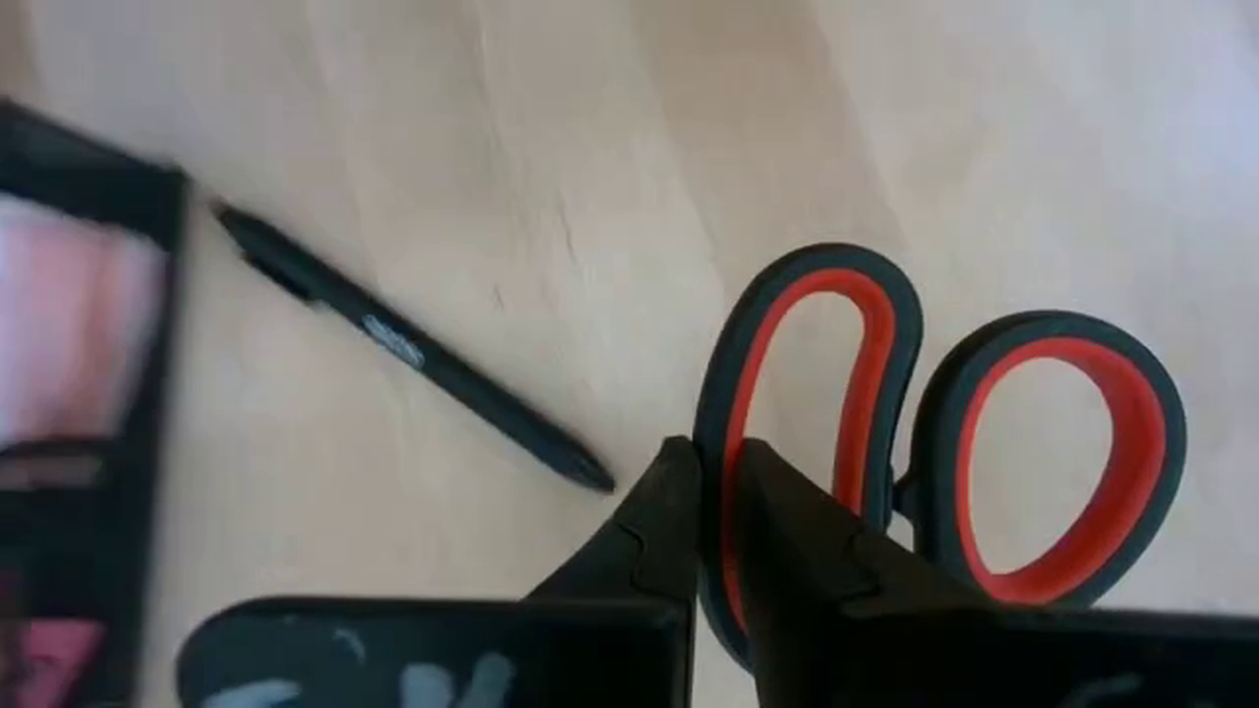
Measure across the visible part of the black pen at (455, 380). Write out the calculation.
Physical size ≈ 13.4 cm
Edge pixels: (214, 212), (611, 489)
Size in the image = √((611 - 214)² + (489 - 212)²) = 484 px
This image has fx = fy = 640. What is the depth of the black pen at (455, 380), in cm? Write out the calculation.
Depth = focal length × physical size / size in the image = 640 × 13.4 / 484 = 17.7 cm
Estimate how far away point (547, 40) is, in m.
0.175
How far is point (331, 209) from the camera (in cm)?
18.0
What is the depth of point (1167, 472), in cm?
10.0
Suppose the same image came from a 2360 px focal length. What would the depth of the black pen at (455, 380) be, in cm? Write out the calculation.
Depth = focal length × physical size / size in the image = 2360 × 13.4 / 484 = 65.3 cm
